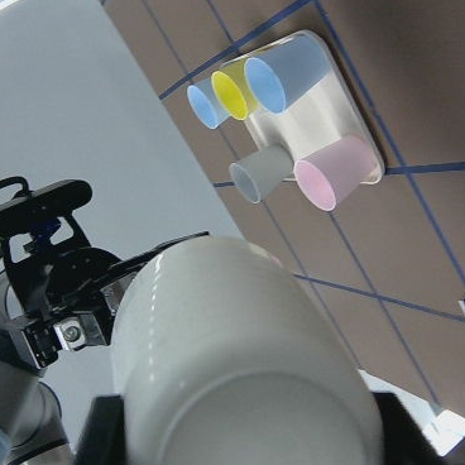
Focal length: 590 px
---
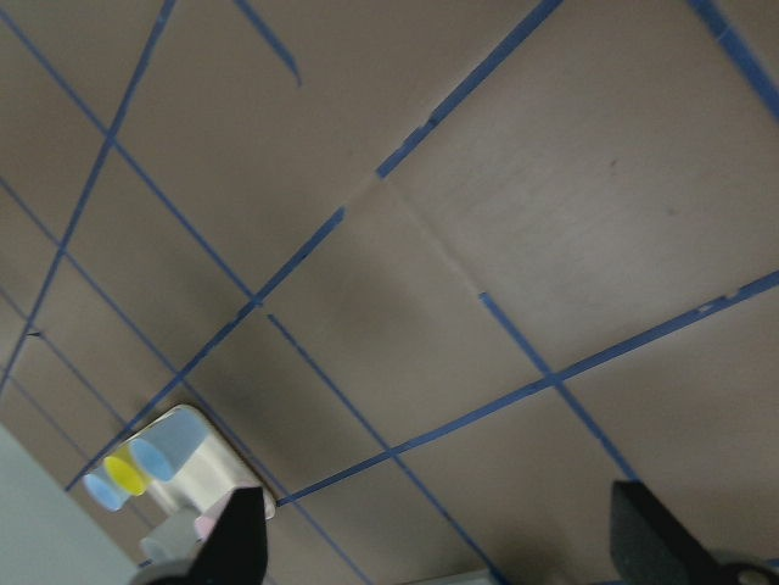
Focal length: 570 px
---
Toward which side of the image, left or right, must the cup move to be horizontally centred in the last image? Right
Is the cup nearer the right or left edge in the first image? Right
